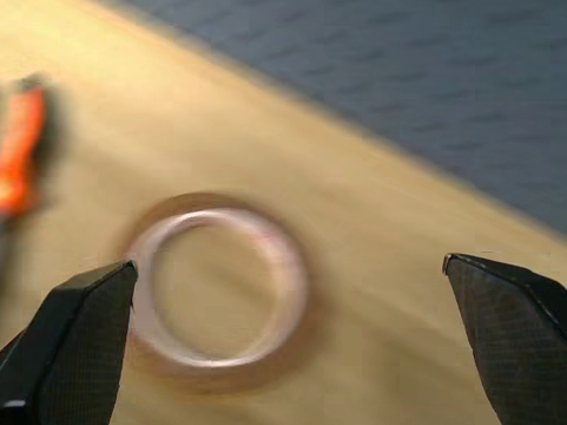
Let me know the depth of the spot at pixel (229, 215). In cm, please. In this image, the depth of the spot at pixel (229, 215) is roughly 25.5 centimetres.
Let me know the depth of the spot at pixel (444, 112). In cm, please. In this image, the depth of the spot at pixel (444, 112) is roughly 27.2 centimetres.
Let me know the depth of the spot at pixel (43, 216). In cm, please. In this image, the depth of the spot at pixel (43, 216) is roughly 22.4 centimetres.
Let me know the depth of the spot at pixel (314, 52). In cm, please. In this image, the depth of the spot at pixel (314, 52) is roughly 27.8 centimetres.
